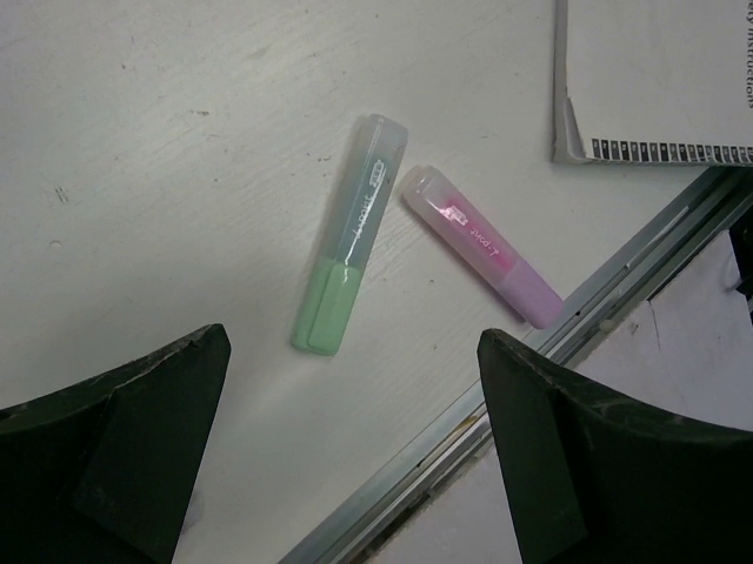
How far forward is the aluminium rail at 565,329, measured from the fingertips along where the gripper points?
~8.7cm
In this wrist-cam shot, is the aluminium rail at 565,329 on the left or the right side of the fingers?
right
